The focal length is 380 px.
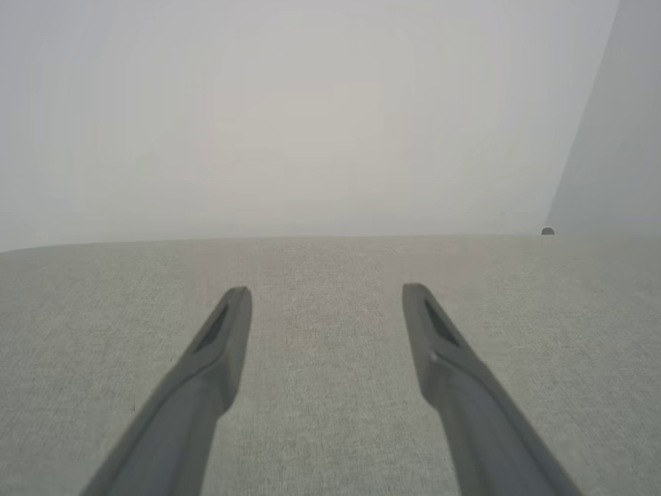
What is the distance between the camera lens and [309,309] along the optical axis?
329mm

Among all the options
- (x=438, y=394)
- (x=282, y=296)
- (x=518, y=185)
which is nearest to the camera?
(x=438, y=394)

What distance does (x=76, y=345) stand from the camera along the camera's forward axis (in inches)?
11.43

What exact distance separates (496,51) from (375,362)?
1.849 feet

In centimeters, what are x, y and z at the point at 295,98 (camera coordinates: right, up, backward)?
(-5.5, 23.5, -58.3)

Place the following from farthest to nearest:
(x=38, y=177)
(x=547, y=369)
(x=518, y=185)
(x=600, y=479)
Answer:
(x=518, y=185) → (x=38, y=177) → (x=547, y=369) → (x=600, y=479)

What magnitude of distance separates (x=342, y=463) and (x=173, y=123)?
20.95 inches

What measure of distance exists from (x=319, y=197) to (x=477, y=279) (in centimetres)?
35.8

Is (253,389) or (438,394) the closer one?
(438,394)

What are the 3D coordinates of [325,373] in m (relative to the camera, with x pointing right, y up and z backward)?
(-0.004, -0.087, -0.270)

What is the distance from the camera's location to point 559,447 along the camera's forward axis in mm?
229

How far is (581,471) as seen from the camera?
0.714 feet

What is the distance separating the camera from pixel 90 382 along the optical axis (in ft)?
0.856

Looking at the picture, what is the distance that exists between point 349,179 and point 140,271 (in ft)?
1.261

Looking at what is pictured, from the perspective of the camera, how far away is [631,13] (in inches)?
22.75

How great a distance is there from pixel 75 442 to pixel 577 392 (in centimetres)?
32.4

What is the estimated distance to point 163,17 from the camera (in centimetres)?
50.1

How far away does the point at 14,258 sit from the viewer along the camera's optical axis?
0.422m

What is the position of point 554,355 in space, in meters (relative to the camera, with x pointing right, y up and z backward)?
(0.171, -0.082, -0.290)

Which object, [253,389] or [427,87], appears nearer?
[253,389]

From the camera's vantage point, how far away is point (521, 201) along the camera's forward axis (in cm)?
74.2

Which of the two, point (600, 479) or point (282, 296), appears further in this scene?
point (282, 296)

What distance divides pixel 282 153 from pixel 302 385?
0.443 meters
